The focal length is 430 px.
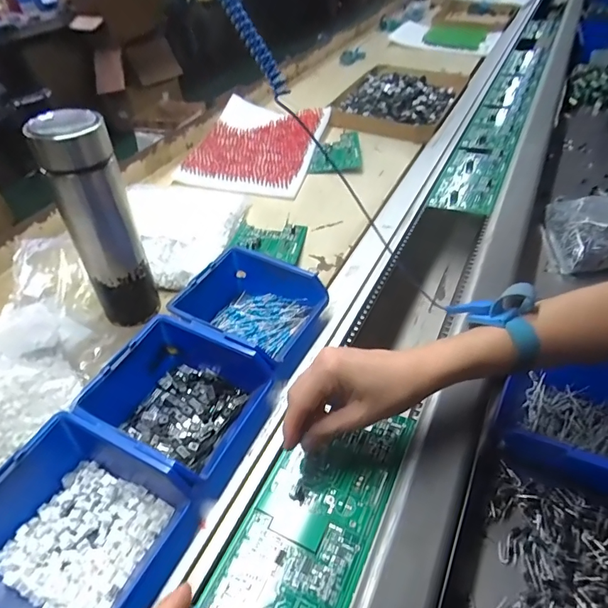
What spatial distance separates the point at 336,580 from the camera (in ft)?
0.982

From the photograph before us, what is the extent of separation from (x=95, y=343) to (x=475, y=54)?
118.0cm

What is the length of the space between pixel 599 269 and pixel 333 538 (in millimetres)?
488

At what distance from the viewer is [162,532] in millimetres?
319

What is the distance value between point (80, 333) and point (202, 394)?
17.5 centimetres

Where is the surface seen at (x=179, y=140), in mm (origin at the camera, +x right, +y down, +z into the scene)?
(-228, -300, 784)

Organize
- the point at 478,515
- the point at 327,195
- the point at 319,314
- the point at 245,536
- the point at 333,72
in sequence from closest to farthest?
the point at 245,536
the point at 478,515
the point at 319,314
the point at 327,195
the point at 333,72

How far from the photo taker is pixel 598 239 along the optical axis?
1.840 feet

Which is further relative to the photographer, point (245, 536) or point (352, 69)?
point (352, 69)

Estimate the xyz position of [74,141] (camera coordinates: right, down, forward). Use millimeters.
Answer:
(-193, -137, 360)

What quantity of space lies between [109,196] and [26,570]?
12.21 inches

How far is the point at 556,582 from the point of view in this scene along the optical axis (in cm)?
32.3

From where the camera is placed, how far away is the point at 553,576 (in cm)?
32.7

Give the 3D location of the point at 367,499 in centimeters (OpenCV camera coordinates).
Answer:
(5.0, 15.4, 33.7)

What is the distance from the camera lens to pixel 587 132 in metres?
0.840

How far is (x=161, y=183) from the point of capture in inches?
28.13

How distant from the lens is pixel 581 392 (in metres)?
0.413

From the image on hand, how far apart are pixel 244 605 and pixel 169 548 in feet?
0.219

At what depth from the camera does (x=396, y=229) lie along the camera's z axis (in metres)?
0.584

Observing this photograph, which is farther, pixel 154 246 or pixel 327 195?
pixel 327 195

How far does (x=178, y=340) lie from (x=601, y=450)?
1.312 feet

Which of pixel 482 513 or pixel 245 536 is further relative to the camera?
pixel 482 513

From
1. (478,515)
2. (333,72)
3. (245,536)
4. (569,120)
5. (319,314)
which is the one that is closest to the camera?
(245,536)
